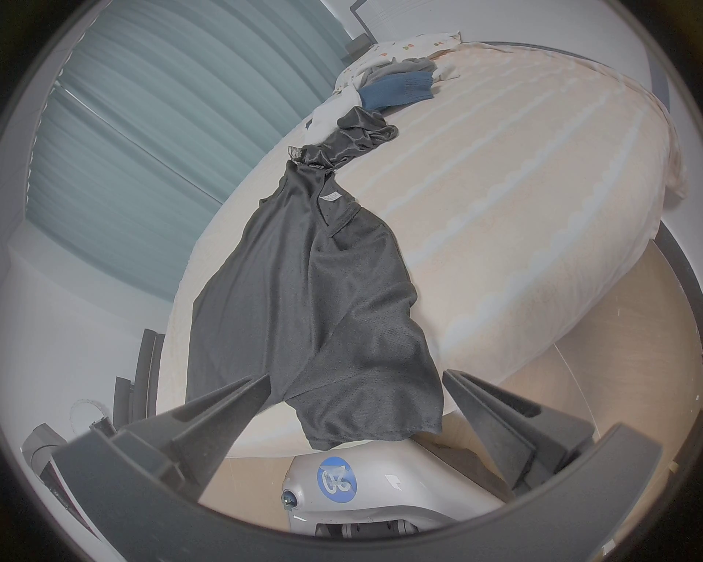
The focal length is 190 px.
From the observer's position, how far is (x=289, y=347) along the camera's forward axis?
0.705 ft

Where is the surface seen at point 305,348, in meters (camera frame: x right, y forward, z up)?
(-0.051, 0.197, -0.074)

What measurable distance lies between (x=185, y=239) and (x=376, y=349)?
2.229 m

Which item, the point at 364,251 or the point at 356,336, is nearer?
the point at 356,336

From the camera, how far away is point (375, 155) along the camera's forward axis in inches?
11.50

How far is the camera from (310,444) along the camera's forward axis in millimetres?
155

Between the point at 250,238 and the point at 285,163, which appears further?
the point at 285,163

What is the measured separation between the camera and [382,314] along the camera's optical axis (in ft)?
0.522

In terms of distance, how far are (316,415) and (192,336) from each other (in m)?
0.521

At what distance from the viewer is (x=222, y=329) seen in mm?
335

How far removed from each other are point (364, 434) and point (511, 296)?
16.4cm

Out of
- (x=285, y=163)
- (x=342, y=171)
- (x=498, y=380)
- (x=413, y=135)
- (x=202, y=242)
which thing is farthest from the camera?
(x=202, y=242)

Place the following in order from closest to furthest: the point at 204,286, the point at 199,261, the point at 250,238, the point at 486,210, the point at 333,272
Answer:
the point at 486,210 → the point at 333,272 → the point at 250,238 → the point at 204,286 → the point at 199,261

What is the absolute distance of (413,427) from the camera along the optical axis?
0.400ft

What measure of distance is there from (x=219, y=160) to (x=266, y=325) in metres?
1.690

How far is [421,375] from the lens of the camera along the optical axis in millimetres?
131

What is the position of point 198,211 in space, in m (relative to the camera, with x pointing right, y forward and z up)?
(-1.412, 1.392, 0.638)

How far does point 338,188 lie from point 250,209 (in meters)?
0.437

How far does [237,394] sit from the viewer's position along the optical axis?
0.209 feet

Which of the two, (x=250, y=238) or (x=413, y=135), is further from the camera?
(x=250, y=238)

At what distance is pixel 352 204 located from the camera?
23.0 cm

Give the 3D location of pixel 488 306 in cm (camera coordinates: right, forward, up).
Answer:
(10.4, 12.4, -2.0)

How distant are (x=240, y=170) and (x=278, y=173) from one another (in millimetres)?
1135
